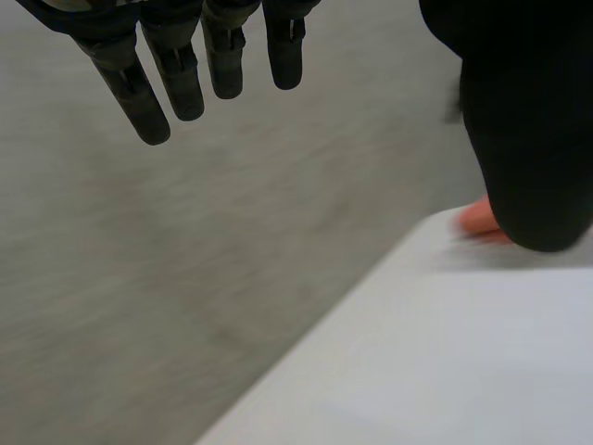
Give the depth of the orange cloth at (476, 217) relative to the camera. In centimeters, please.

64.5 cm

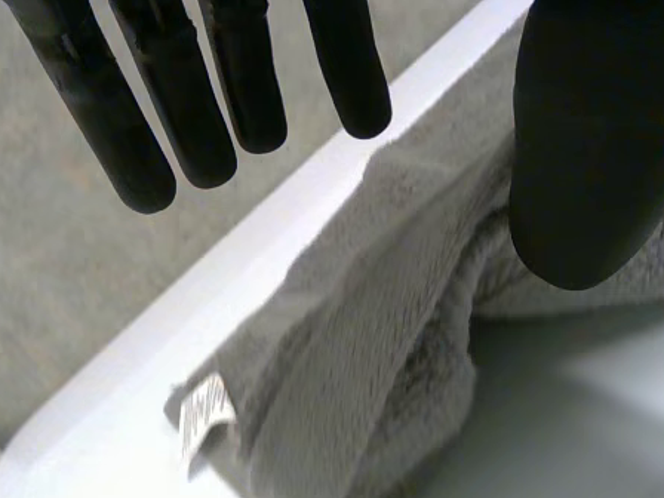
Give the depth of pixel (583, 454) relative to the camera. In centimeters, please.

15.0 cm

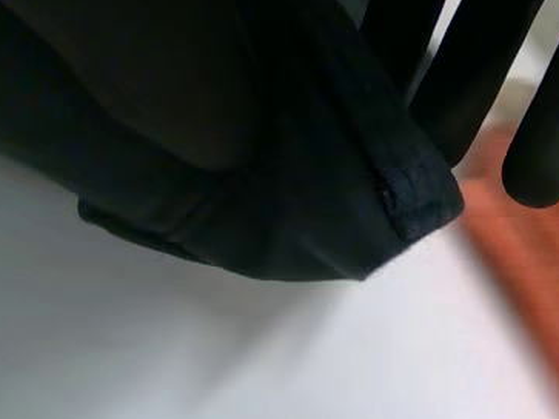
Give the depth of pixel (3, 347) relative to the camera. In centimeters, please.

13.7 cm

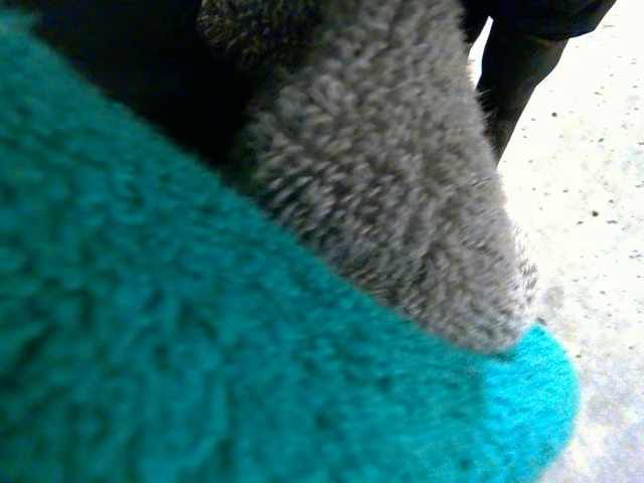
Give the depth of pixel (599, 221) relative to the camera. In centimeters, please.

46.3 cm

